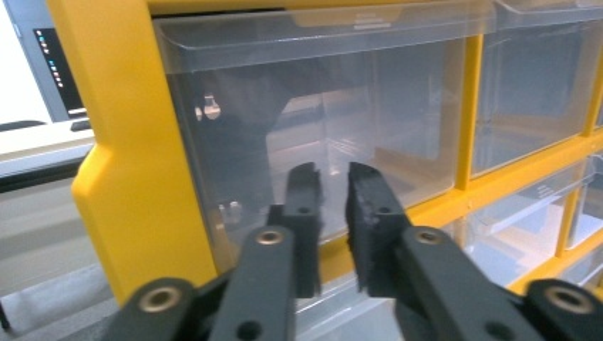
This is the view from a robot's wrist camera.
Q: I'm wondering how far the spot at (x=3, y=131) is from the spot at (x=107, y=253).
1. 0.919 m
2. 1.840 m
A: 2.
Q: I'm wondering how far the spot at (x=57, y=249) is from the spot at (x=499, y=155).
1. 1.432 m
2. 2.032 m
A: 1.
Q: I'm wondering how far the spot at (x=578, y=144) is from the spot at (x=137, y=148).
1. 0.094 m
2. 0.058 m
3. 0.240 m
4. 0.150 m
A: 3.
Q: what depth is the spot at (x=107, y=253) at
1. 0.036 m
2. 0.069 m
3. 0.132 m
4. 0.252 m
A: 2.
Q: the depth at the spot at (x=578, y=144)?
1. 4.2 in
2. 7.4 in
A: 2.
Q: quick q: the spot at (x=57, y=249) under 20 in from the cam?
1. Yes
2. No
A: 2.
